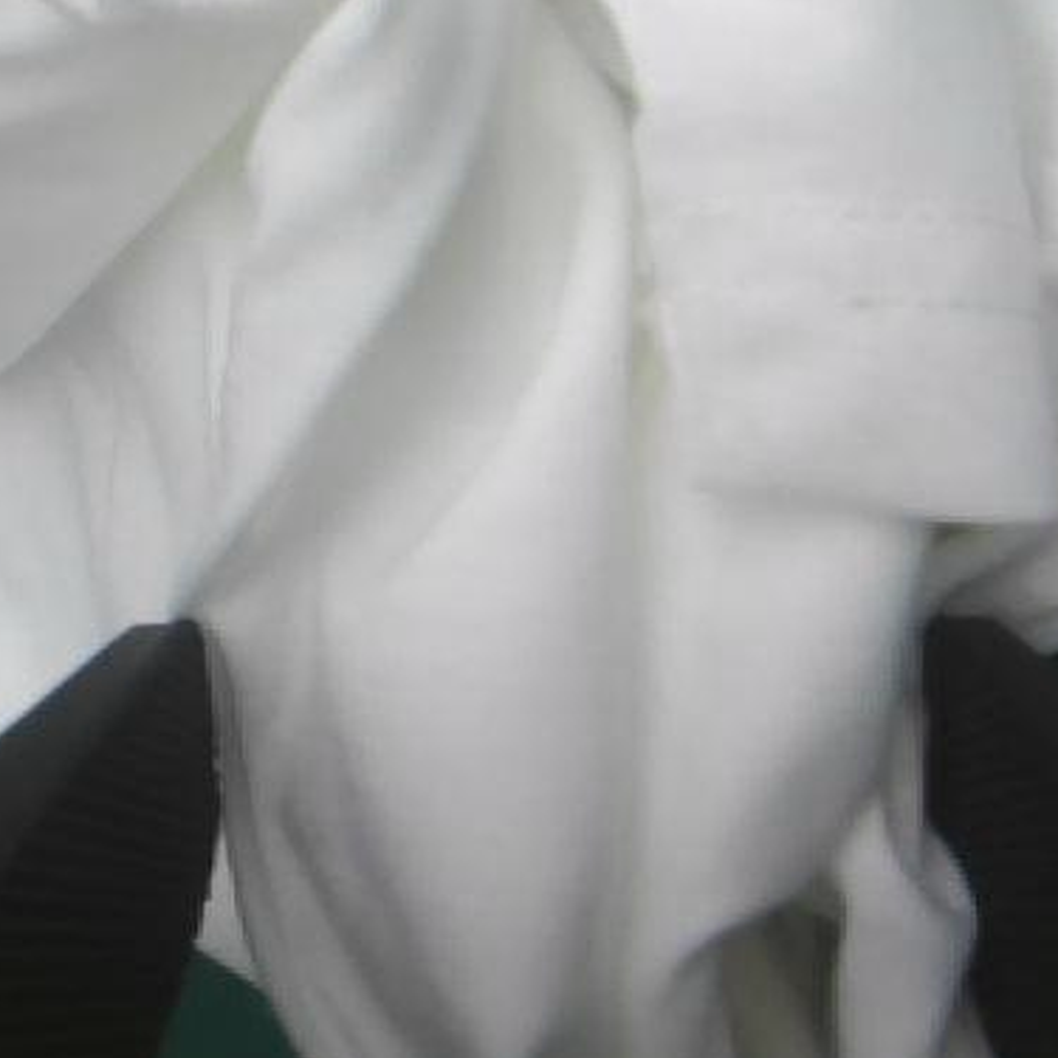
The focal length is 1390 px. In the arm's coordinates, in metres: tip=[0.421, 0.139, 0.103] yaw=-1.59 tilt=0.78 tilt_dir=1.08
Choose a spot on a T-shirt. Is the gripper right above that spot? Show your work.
T-shirt: pixel (489, 308)
Going straight down, the gripper lands at: (553, 721)
Error right in the image ≈ 0.002 m
Error up in the image ≈ 0.036 m
Image right, in the arm's axes = (cos(yaw), sin(yaw)) = (cos(-1.59), sin(-1.59)) = (-0.019, -1.000)
Image up, in the arm's axes = (-sin(yaw), cos(yaw)) = (1.000, -0.019)
Move = error right * image right + error up * image up = 0.002 * (-0.019, -1.000) + 0.036 * (1.000, -0.019) = (0.036, -0.003) m
Target = tip + move = (0.421, 0.139) + (0.036, -0.003) = (0.457, 0.136) m
Length of the move = sqrt(0.036^2 + (-0.003)^2) = 0.036 m
Lined up (within 0.02 m)? 0.036 >= 0.02, so no
